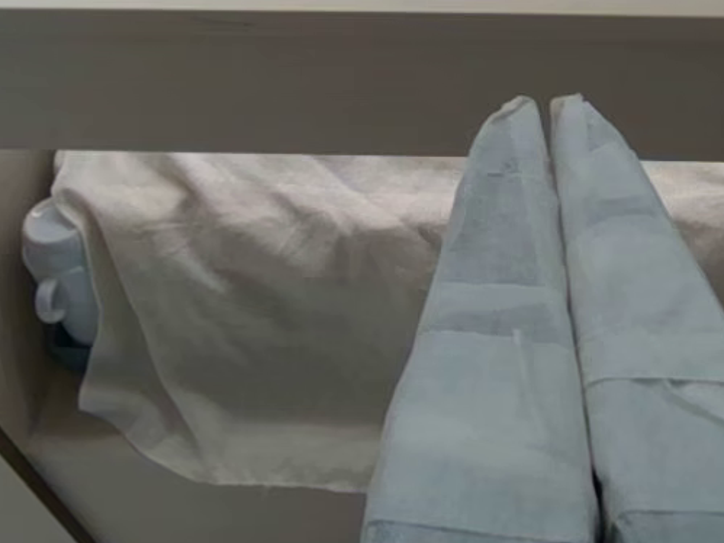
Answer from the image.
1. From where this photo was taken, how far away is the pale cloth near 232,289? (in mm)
I'd estimate 798mm.
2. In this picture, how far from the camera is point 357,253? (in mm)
Estimated at 763mm.
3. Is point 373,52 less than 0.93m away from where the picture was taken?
yes
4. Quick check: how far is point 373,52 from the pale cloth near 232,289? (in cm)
About 39.6cm, straight-line.
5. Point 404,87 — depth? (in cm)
Approximately 44.9cm.
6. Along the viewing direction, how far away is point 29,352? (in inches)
Point 29,352 sits about 33.5in away.
